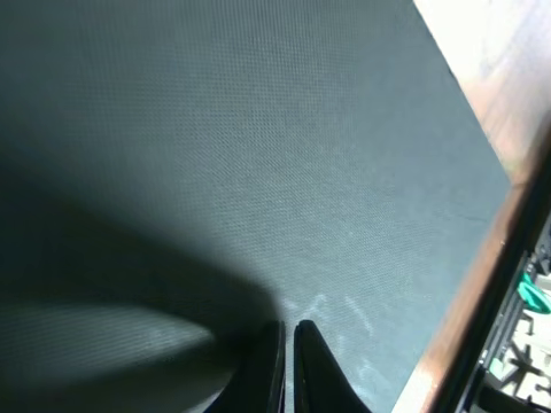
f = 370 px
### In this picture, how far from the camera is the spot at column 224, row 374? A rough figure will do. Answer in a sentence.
It's about 9 cm away.

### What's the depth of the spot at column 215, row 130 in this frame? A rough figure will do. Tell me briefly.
9 cm, roughly.

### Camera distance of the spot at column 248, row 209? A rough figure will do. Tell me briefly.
About 10 cm.

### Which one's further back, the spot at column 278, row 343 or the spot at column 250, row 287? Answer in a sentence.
The spot at column 250, row 287 is further away.

